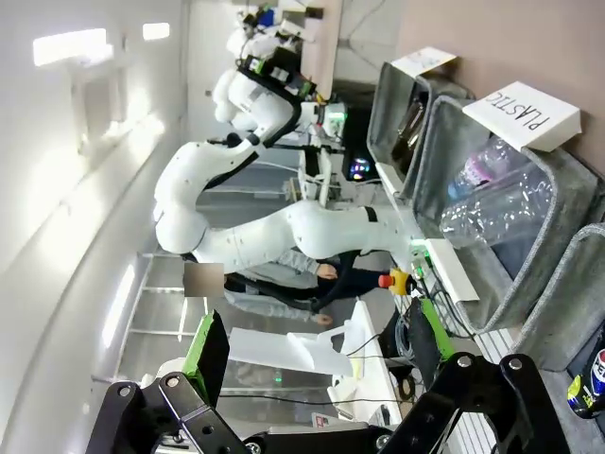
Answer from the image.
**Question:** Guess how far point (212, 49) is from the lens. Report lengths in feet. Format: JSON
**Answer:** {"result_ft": 15}

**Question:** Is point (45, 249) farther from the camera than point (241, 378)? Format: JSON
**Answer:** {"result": false}

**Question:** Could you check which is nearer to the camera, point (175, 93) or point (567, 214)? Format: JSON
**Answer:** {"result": "point (567, 214)"}

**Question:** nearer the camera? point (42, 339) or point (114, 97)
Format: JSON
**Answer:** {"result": "point (42, 339)"}

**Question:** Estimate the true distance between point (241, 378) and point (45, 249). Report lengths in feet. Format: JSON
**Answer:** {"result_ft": 6}

